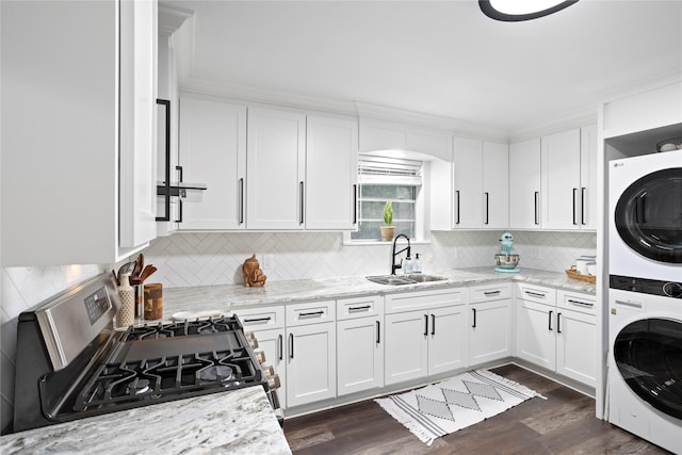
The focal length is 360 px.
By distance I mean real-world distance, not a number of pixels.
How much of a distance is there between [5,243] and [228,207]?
225 centimetres

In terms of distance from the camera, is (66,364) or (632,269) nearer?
(66,364)

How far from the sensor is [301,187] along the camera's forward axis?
9.57 ft

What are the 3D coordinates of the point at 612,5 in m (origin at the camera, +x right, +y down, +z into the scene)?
(1.27, -1.04, 1.67)

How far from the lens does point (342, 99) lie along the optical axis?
297 cm

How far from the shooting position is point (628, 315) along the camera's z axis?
2.31m

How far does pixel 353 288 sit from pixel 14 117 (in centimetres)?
254

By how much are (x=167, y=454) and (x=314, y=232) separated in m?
2.60

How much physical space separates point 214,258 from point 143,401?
6.85ft

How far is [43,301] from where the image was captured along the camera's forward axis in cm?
102

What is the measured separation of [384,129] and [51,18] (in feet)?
9.65

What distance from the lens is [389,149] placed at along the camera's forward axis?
10.8ft

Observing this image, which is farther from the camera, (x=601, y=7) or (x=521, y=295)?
(x=521, y=295)

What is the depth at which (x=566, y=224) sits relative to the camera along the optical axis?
3398mm

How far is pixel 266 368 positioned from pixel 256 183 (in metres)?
1.71

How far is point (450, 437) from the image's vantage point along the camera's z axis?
7.71 ft

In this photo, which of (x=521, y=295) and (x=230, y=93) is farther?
(x=521, y=295)

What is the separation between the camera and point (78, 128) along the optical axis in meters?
0.50

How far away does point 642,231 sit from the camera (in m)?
2.22

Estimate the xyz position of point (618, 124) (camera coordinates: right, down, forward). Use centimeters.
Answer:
(197, -73, 253)

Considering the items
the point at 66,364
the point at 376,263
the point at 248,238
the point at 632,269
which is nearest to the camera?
the point at 66,364

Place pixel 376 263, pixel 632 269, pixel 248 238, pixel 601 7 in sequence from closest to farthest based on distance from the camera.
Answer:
pixel 601 7 < pixel 632 269 < pixel 248 238 < pixel 376 263

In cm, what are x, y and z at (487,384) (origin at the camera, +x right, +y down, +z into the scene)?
(127, 136, 309)
